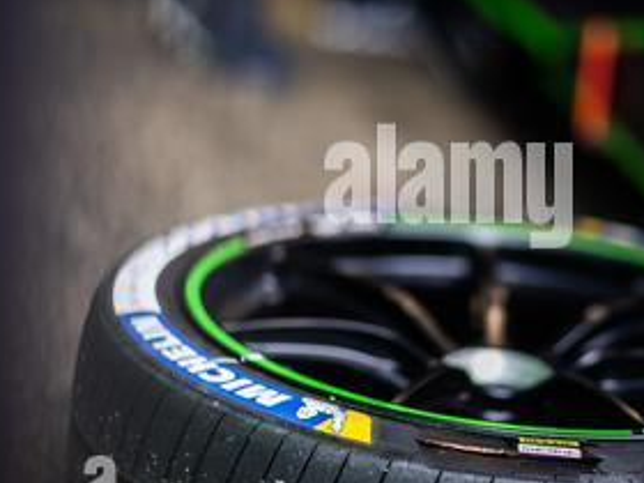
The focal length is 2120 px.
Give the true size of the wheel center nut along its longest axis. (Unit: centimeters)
Roughly 10 centimeters at its longest.
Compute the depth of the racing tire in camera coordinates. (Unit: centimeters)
The camera is 164 centimeters from the racing tire.
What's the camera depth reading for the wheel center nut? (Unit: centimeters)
Around 190 centimeters.
